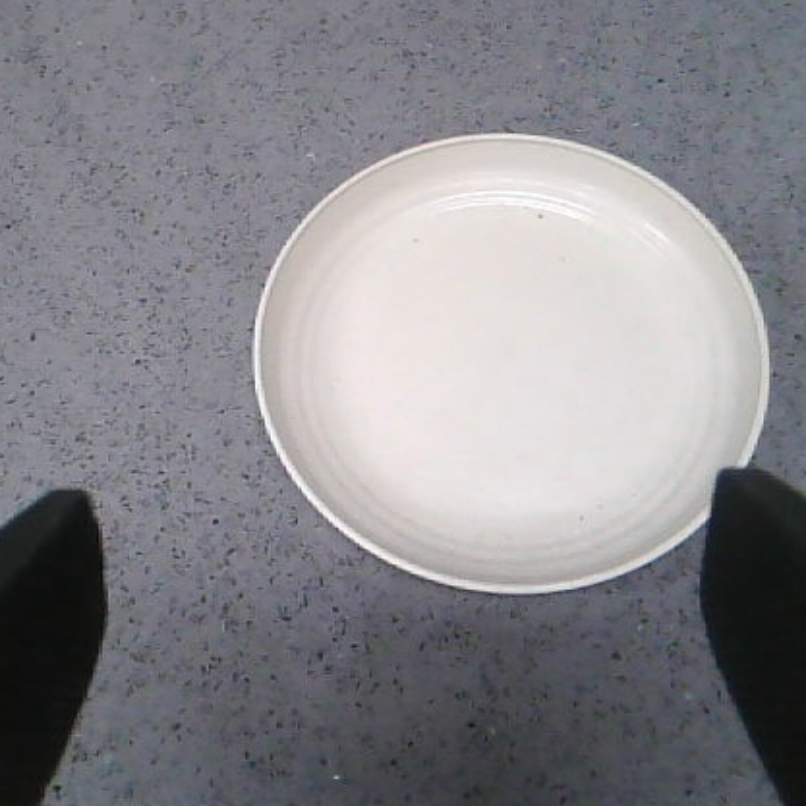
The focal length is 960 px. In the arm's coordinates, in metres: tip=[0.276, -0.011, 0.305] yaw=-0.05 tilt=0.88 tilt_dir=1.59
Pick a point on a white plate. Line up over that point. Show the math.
White plate: at (511, 341)
Where the gripper would land: (434, 725)
Gap right in the picture ≈ 0.034 m
Gap up in the picture ≈ 0.143 m
Picture right, in the arm's axes = (cos(yaw), sin(yaw)) = (cos(-0.05), sin(-0.05)) = (0.999, -0.050)
Picture up, in the arm's axes = (-sin(yaw), cos(yaw)) = (0.050, 0.999)
Move = gap right × picture right + gap up × picture up = 0.034 × (0.999, -0.050) + 0.143 × (0.050, 0.999) = (0.041, 0.141) m
Target = tip + move = (0.276, -0.011) + (0.041, 0.141) = (0.317, 0.130) m
Length of the move = √(0.041² + 0.141²) = 0.147 m
Lined up before the move (within 0.02 m)? 0.147 ≥ 0.02, so no
